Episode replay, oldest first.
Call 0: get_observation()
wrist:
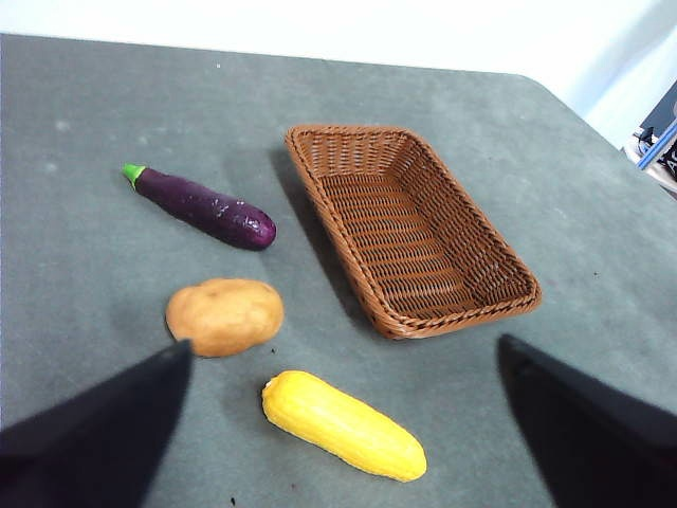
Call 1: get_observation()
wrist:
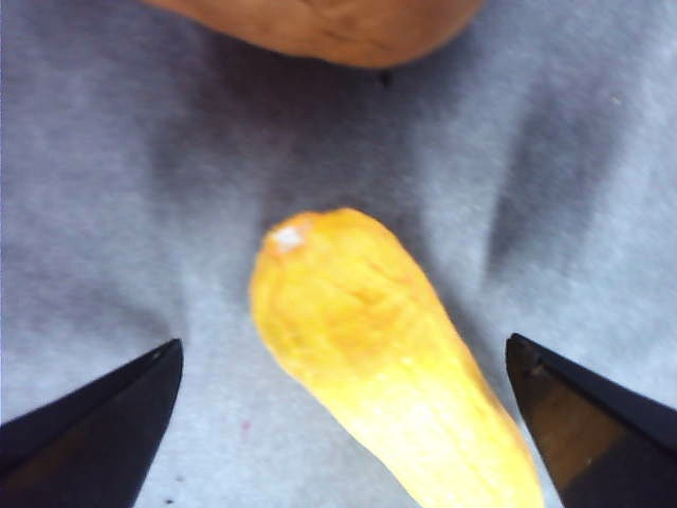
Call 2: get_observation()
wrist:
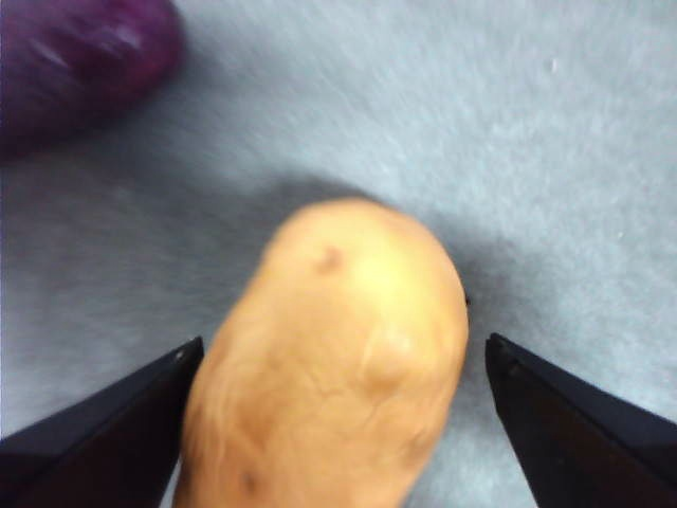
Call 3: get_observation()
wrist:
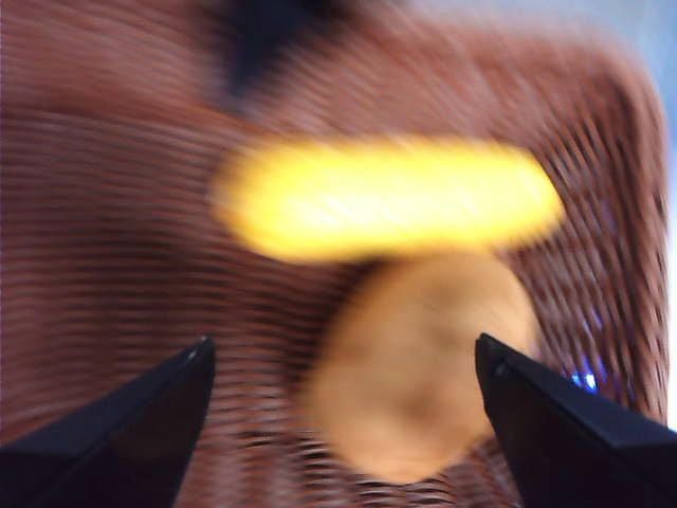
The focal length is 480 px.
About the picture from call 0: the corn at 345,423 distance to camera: 346 mm
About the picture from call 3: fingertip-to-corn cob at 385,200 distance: 60 mm
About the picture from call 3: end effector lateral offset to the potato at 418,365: right: 25 mm
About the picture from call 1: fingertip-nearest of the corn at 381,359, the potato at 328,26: the corn
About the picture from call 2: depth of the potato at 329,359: 95 mm
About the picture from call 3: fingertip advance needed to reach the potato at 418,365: 30 mm
